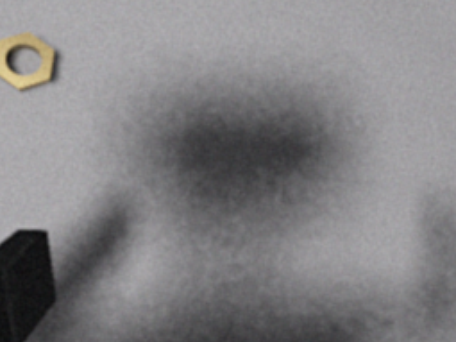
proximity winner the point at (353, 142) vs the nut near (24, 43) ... the nut near (24, 43)
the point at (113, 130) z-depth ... 211 mm
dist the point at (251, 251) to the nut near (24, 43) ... 104 mm
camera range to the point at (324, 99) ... 229 mm
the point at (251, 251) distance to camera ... 221 mm
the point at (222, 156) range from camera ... 219 mm
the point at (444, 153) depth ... 242 mm
